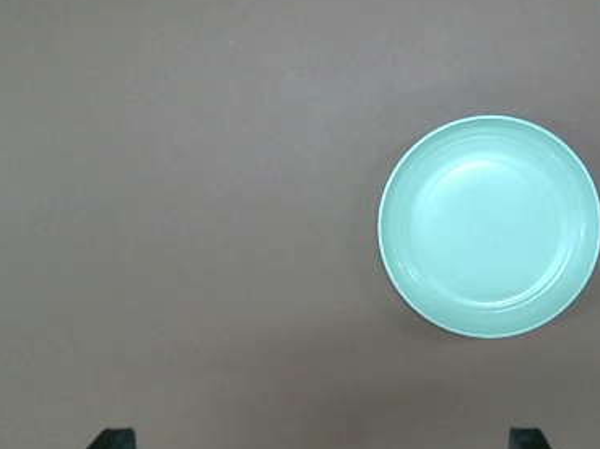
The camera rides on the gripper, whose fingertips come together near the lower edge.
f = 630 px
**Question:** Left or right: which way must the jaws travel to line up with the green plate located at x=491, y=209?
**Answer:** Right

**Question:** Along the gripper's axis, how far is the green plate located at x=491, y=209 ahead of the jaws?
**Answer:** 41.4 cm

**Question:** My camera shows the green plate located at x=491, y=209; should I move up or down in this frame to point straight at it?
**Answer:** Up

